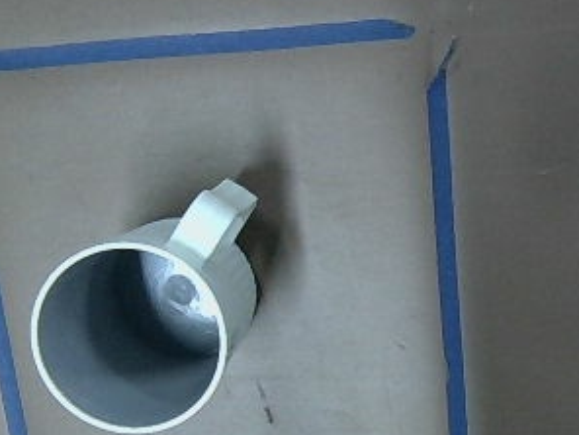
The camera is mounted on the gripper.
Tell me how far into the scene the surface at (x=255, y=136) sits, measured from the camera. It's 46.3 centimetres away.
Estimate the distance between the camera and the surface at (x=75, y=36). Depth: 46.6 centimetres.
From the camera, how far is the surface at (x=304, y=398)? About 48.3 centimetres.
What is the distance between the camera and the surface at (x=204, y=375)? I'd estimate 44.8 centimetres.
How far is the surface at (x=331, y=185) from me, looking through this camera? Its depth is about 46.1 centimetres.
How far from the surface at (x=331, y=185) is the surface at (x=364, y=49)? It's about 6.7 centimetres.
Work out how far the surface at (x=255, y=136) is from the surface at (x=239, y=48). Looks like 4.2 centimetres.
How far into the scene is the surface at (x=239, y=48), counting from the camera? Its depth is about 45.6 centimetres.
